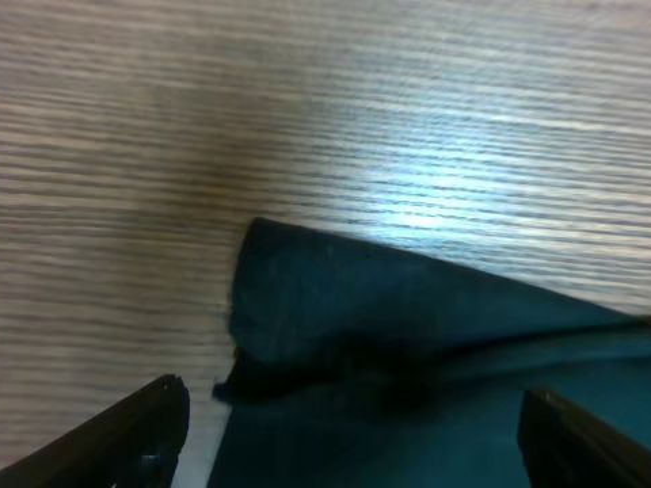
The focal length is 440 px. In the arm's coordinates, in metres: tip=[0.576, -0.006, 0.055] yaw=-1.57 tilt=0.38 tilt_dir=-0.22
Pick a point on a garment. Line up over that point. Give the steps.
Garment: at (399, 344)
Spot straight below the gripper: (340, 332)
Offset right in the image ≈ 0.020 m
Offset up in the image ≈ -0.005 m
Image right, in the arm's axes = (cos(yaw), sin(yaw)) = (cos(-1.57), sin(-1.57)) = (0.001, -1.000)
Image up, in the arm's axes = (-sin(yaw), cos(yaw)) = (1.000, 0.001)
Move = offset right × image right + offset up × image up = 0.020 × (0.001, -1.000) + (-0.005) × (1.000, 0.001) = (-0.005, -0.020) m
Target = tip + move = (0.576, -0.006) + (-0.005, -0.020) = (0.571, -0.026) m
Distance to move = √((-0.005)² + (-0.020)²) = 0.021 m
Lined up already (within 0.02 m)? 0.021 ≥ 0.02, so no
